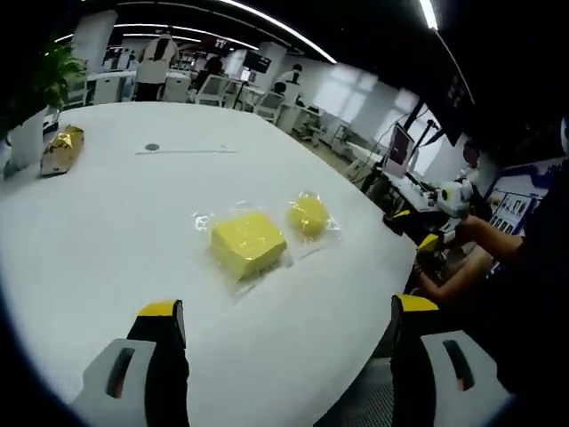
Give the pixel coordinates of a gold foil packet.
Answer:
(61, 149)

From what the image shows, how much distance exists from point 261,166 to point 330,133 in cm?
463.4

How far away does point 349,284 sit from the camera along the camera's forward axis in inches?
12.05

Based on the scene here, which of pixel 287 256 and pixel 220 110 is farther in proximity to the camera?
pixel 220 110

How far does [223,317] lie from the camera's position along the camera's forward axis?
18.2 centimetres

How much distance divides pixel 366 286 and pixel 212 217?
0.306m

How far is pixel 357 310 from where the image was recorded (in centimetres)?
26.6

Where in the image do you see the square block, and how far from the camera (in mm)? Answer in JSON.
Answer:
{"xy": [248, 243], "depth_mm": 233}

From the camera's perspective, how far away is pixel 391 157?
0.738m

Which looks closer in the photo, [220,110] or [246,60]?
[220,110]

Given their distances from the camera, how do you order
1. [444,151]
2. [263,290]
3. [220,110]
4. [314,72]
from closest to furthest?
[263,290]
[220,110]
[444,151]
[314,72]

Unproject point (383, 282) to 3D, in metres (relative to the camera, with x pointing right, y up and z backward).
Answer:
(0.205, -0.147, -0.347)

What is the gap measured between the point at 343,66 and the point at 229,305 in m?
5.941

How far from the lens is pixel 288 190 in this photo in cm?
46.5

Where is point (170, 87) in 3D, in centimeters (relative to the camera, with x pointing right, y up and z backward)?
(-167.8, 179.2, -182.7)

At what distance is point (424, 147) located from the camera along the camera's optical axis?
3.222 metres

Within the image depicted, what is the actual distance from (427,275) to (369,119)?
4460mm

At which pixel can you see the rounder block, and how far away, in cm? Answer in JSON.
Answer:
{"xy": [307, 214], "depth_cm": 34.5}

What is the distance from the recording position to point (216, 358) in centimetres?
14.0

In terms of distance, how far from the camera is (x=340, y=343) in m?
0.207

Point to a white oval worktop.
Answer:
(106,223)
